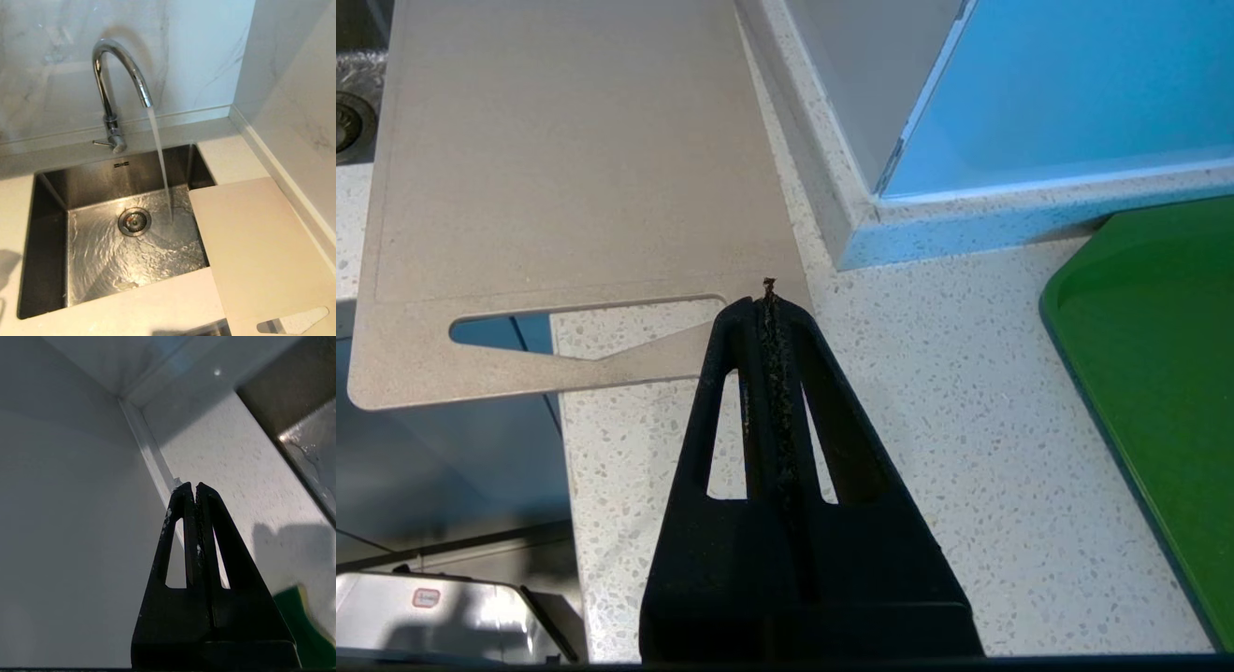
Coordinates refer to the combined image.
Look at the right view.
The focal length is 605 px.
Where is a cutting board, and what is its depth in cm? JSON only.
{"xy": [572, 168], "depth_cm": 35.4}
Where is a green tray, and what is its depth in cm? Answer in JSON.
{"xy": [1200, 411], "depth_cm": 31.3}
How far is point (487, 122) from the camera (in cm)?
36.6
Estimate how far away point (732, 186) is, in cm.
35.5
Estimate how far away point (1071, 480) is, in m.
0.289
